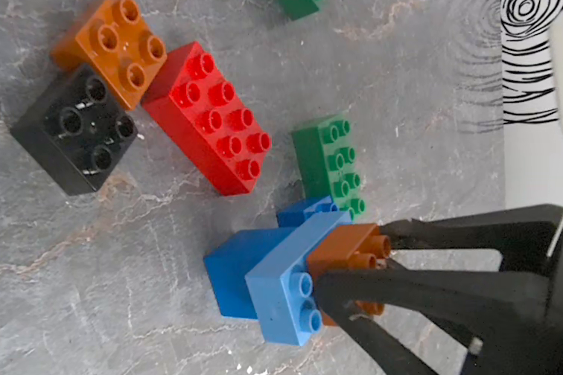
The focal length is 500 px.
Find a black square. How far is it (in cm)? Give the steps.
Pixel: (74, 131)
Edges: (43, 167), (115, 99)
Apparent size = √((115 − 43)² + (167 − 99)²) = 99 px
True size ≈ 3.5 cm
Depth = focal length × true size ÷ apparent size = 500 × 3.5 ÷ 99 = 17.7 cm
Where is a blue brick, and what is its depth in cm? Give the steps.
Pixel: (277, 283)
Edges: (272, 342), (304, 222)
Apparent size = √((304 − 272)² + (342 − 222)²) = 124 px
True size ≈ 5.5 cm
Depth = focal length × true size ÷ apparent size = 500 × 5.5 ÷ 124 = 22.2 cm
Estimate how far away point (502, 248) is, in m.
0.195
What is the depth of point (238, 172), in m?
0.240
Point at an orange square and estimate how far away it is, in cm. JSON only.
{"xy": [108, 42], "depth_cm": 18.4}
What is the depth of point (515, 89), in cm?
69.8
